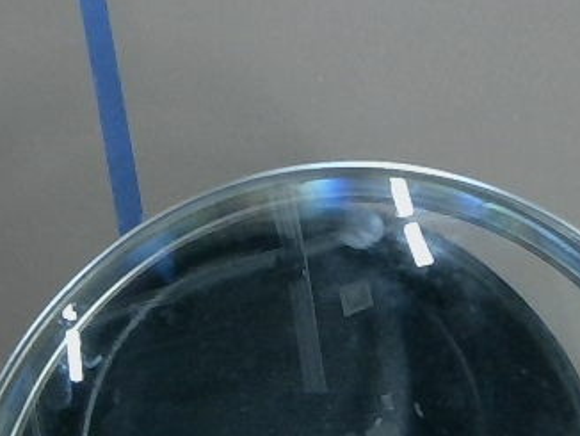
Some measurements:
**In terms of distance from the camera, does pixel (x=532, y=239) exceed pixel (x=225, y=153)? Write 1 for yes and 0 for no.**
0

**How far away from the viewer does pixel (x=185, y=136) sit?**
Approximately 31.7 cm

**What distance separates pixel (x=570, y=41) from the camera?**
Approximately 32.8 cm

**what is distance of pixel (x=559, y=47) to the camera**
Approximately 32.8 cm

